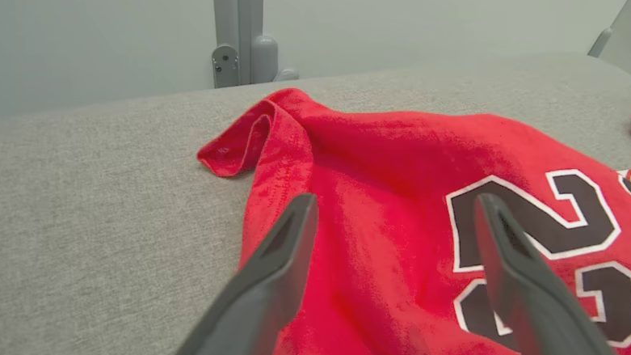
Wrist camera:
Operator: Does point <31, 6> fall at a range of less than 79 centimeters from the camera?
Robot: Yep.
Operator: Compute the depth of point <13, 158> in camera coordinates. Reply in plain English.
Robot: Depth: 21.9 centimeters.
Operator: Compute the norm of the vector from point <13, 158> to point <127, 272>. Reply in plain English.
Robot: About 9.3 centimeters.
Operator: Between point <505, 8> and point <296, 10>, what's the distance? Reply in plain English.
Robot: Straight line: 43.9 centimeters.
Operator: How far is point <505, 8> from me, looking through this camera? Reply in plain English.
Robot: Maybe 75.1 centimeters.
